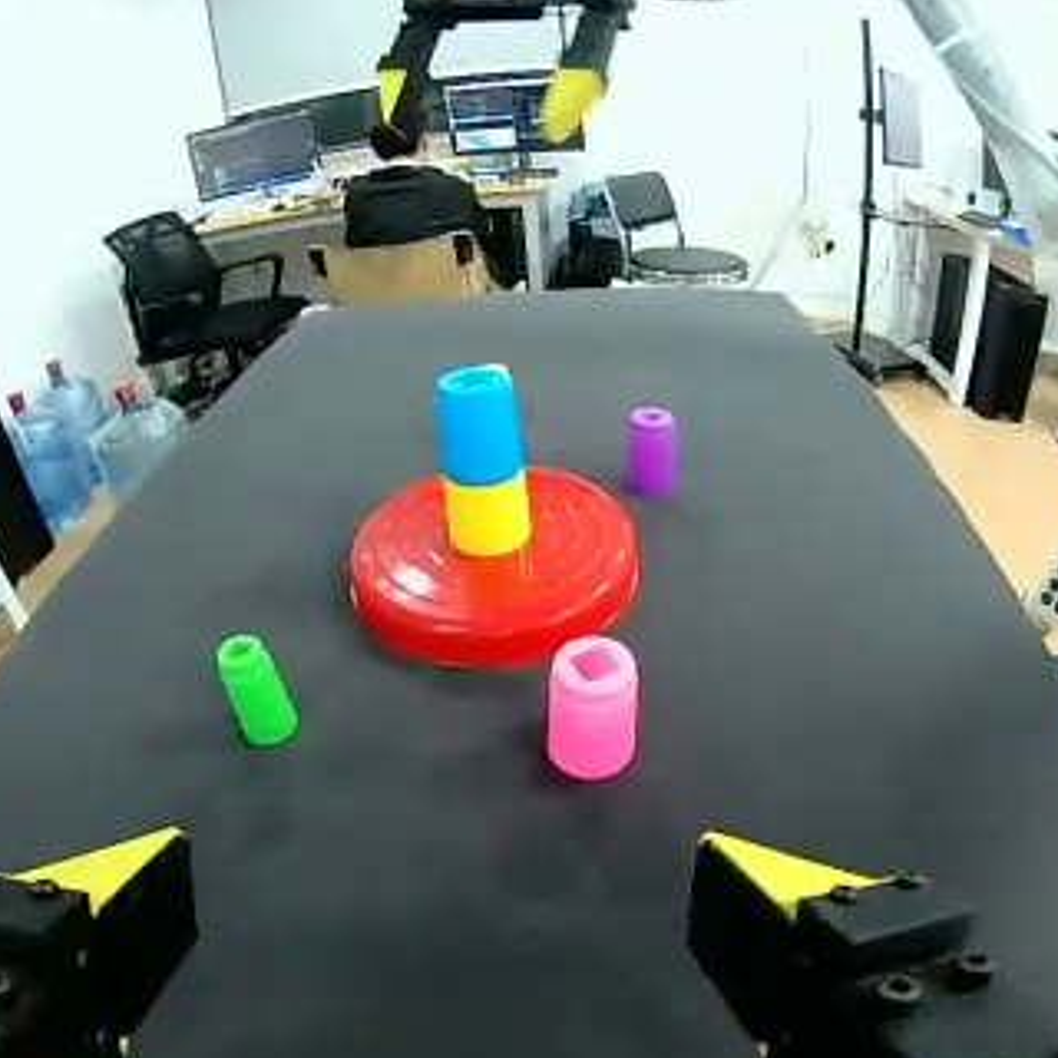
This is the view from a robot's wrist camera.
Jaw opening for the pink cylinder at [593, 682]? About 3.6 cm.
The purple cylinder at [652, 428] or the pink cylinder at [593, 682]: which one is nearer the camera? The pink cylinder.
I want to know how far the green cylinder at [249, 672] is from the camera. About 31.7 cm.
